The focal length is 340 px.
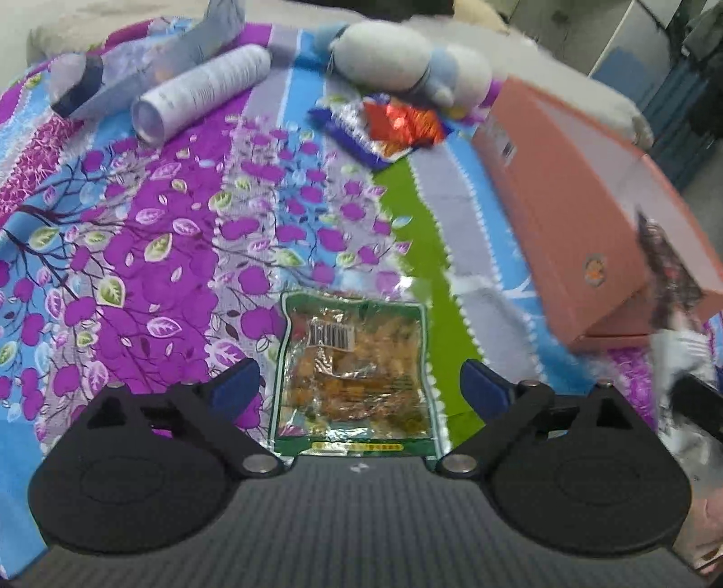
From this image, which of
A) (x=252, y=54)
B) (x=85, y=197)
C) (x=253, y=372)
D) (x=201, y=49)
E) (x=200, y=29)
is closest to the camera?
(x=253, y=372)

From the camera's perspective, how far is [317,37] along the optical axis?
0.401m

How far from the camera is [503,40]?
721 mm

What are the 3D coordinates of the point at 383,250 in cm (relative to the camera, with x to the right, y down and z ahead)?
(1.8, -2.6, 26.8)

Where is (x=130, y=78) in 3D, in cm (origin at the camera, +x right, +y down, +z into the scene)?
(-23.0, -20.5, 23.1)

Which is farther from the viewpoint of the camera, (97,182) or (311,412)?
(97,182)

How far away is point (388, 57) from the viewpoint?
1.171 feet

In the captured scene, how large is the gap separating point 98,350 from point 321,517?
19.0 centimetres

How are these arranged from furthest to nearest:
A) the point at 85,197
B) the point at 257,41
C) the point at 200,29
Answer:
the point at 257,41 > the point at 200,29 > the point at 85,197

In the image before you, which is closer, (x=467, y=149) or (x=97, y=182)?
(x=97, y=182)

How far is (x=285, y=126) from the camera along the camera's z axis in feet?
1.099

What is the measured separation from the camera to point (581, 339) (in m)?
0.233

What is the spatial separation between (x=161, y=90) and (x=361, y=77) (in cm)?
25.8

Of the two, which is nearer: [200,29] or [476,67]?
[200,29]

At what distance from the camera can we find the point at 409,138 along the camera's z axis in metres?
0.360

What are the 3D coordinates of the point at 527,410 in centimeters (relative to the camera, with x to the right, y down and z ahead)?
(4.4, 3.3, 7.8)

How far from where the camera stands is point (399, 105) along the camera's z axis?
14.88 inches

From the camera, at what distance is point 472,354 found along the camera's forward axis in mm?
233

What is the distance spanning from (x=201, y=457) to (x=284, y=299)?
161 mm

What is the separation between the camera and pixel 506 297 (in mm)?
274

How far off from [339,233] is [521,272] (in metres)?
0.176

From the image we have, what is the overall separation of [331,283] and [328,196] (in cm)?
10.1

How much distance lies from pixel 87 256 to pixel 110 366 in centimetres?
8.7
